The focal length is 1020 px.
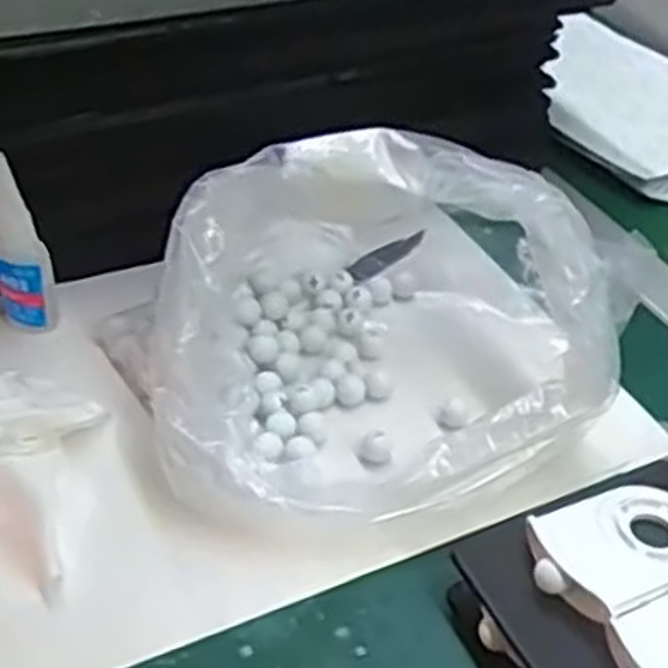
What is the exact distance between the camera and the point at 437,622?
0.456 meters

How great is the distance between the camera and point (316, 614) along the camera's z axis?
0.460 m

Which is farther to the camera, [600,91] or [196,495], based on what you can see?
[600,91]

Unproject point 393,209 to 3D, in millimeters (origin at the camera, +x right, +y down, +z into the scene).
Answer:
(31, -65, 541)

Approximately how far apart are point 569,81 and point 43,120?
48.8 cm

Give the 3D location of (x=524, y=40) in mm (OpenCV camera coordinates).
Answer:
(130, -198, 699)

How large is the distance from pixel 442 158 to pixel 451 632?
0.779 ft

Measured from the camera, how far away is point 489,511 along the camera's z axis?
0.519 m

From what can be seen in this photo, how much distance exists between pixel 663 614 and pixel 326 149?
10.98 inches

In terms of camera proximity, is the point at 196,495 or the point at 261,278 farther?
the point at 261,278

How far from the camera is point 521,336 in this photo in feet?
2.027

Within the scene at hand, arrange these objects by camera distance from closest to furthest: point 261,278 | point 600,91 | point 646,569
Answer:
point 646,569 → point 261,278 → point 600,91

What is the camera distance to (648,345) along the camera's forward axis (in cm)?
59.9

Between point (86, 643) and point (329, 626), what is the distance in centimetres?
10.6

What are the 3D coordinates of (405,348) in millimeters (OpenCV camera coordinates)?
(43, 9, 611)

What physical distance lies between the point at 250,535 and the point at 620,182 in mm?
426

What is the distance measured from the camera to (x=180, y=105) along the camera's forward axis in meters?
0.601

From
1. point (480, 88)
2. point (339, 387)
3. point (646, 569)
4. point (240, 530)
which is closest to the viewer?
point (646, 569)

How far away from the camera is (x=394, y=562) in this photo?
1.588ft

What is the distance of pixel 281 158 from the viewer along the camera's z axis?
0.527 meters

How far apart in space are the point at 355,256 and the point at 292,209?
132 mm

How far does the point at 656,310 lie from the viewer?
62.0cm

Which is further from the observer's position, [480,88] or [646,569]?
[480,88]
